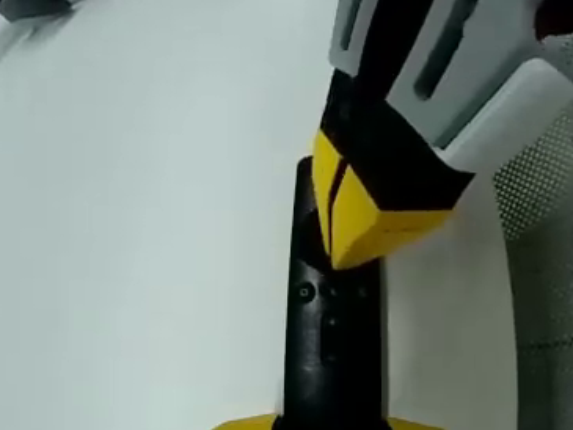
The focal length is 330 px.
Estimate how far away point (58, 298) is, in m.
0.130
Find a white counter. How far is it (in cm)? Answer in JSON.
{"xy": [99, 258], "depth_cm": 14.0}
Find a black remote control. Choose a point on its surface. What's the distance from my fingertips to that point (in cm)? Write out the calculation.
Where the fingertips would meet: at (327, 380), depth ≈ 12.4 cm
Black remote control: at (330, 375), depth ≈ 11.8 cm
Ahead = object depth - fingertip depth = 11.8 - 12.4 = -0.6 cm
Right of the fingertips ≈ 0.1 cm
Down from the fingertips ≈ -0.4 cm
Total distance = sqrt(ahead^2 + right^2 + down^2) = sqrt((-0.6)^2 + 0.1^2 + (-0.4)^2) = 0.7 cm
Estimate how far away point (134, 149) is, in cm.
16.4
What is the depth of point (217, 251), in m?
0.147
